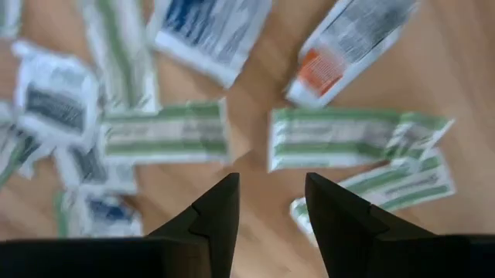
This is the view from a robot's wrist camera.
Query: Tearing strips off a print of this image starting at its top, which of the narrow green-striped white paper strip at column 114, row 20 or the green-white strip sachet at column 330, row 137 is torn away first?
Result: the narrow green-striped white paper strip
Query: Would pulling the green-white strip sachet at column 330, row 137 toward the narrow green-striped white paper strip mean dragging it to the left in the image?
Result: yes
Query: Which side of the green-white strip sachet at column 330, row 137, right or left in the camera view, faces away from the narrow green-striped white paper strip?
Result: right
Query: Reading the picture downward from its upper edge, which comes last, the narrow green-striped white paper strip or the green-white strip sachet at column 330, row 137?
Result: the green-white strip sachet
